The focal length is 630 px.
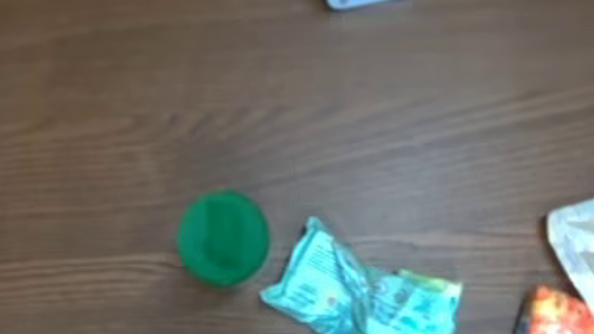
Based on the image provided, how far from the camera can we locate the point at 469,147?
0.547 m

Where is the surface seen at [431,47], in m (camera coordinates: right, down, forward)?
(0.123, -0.110, 0.570)

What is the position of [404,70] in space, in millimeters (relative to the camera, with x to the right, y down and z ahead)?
(97, -88, 564)

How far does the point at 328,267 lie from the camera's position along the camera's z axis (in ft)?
1.619

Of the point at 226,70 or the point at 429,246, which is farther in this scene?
the point at 226,70

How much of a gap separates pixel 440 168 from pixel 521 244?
0.296 ft

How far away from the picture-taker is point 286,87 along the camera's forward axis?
56.1 centimetres

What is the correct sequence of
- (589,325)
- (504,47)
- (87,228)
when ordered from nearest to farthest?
(589,325) → (87,228) → (504,47)

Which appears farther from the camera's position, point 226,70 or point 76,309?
point 226,70

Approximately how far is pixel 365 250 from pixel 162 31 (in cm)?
26.9

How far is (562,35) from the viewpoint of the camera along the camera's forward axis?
572 millimetres

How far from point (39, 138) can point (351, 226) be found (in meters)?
0.284

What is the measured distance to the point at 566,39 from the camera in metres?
0.571

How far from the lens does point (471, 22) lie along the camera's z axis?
576 millimetres

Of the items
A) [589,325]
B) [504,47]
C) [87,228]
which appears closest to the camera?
[589,325]

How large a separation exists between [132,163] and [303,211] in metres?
0.155

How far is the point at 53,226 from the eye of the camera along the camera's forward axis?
1.745 feet

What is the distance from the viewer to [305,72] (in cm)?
56.4

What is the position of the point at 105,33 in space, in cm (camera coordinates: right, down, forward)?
(-17.9, -12.4, 57.4)

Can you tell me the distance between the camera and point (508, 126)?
55.2 cm

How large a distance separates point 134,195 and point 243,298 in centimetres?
12.8

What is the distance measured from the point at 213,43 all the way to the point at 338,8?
0.120 meters
